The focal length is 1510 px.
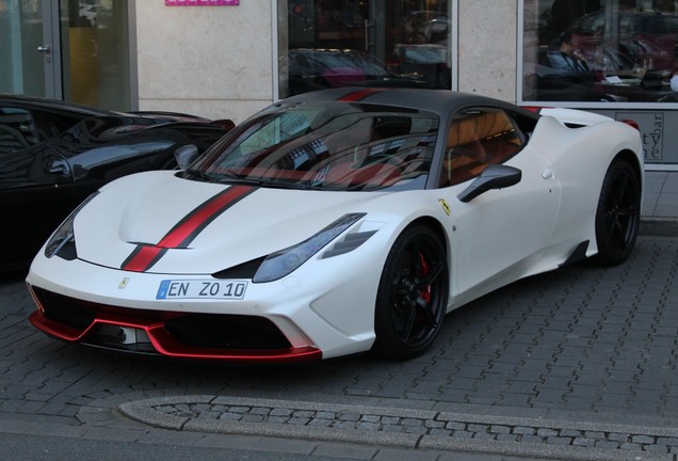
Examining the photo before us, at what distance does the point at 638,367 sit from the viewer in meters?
7.56

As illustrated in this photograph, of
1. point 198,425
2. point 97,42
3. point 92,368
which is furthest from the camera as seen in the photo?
point 97,42

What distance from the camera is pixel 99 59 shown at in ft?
63.3

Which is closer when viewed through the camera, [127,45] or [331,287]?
[331,287]

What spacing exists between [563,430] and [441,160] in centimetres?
246

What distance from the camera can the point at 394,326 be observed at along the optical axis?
752cm

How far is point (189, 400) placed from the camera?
6.88m

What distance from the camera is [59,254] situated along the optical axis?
7732 mm

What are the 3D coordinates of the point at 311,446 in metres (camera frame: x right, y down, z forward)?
(-0.11, 0.89, 6.24)

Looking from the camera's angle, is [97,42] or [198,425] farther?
[97,42]

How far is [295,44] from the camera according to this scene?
17219 mm

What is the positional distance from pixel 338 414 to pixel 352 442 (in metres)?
0.40

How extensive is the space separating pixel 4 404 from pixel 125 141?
4.20 meters

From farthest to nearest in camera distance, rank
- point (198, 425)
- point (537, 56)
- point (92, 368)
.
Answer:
point (537, 56) > point (92, 368) > point (198, 425)

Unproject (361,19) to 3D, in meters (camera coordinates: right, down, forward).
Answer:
(0.26, -2.36, 16.99)

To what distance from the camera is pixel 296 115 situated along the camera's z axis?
29.8ft

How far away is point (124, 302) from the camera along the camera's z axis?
697 cm

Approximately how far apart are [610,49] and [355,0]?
2.90 metres

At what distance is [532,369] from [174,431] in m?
2.00

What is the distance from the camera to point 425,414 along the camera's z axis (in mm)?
6576

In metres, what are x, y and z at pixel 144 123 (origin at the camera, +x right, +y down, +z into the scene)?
(-1.47, -0.81, 11.44)

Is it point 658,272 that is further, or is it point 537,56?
point 537,56

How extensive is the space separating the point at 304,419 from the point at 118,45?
13.4 meters
